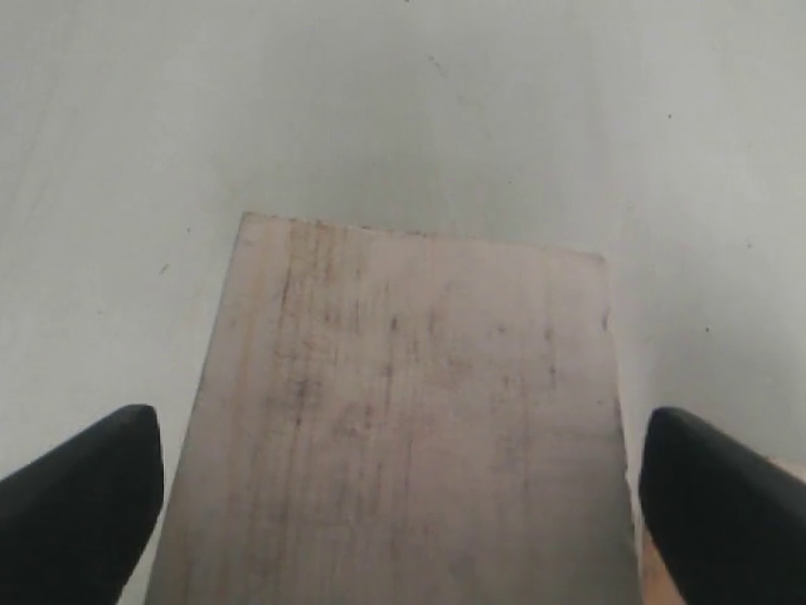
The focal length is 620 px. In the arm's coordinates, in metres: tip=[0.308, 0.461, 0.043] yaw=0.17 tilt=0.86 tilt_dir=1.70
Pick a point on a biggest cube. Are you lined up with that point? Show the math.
Biggest cube: pixel (417, 342)
Spot straight below the gripper: (409, 449)
Gap right in the image: about 0.001 m
Gap up in the image: about 0.019 m
Image right, in the arm's axes = (cos(yaw), sin(yaw)) = (cos(0.17), sin(0.17)) = (0.986, 0.169)
Image up, in the arm's axes = (-sin(yaw), cos(yaw)) = (-0.169, 0.986)
Move = gap right * image right + gap up * image up = 0.001 * (0.986, 0.169) + 0.019 * (-0.169, 0.986) = (-0.002, 0.019) m
New position = tip + move = (0.308, 0.461) + (-0.002, 0.019) = (0.306, 0.480) m
Length of the move = sqrt((-0.002)^2 + 0.019^2) = 0.019 m
Lined up (within 0.02 m)? 0.019 < 0.02, so yes
